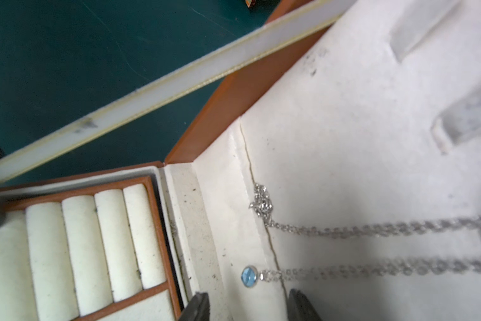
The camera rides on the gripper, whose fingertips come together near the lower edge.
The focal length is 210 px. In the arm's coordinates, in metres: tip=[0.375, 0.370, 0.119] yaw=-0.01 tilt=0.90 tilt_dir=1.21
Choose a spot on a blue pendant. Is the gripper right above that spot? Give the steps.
Blue pendant: pixel (249, 276)
Where the gripper would land: (217, 295)
Offset right in the image ≈ 0.007 m
Offset up in the image ≈ 0.011 m
Image right, in the arm's axes = (cos(yaw), sin(yaw)) = (cos(-0.01), sin(-0.01)) = (1.000, -0.010)
Image up, in the arm's axes = (-sin(yaw), cos(yaw)) = (0.010, 1.000)
Move = offset right · image right + offset up · image up = 0.007 · (1.000, -0.010) + 0.011 · (0.010, 1.000) = (0.007, 0.011) m
New position = tip + move = (0.375, 0.370) + (0.007, 0.011) = (0.382, 0.381) m
Distance to move = √(0.007² + 0.011²) = 0.013 m
Lined up (within 0.02 m)? 0.013 < 0.02, so yes
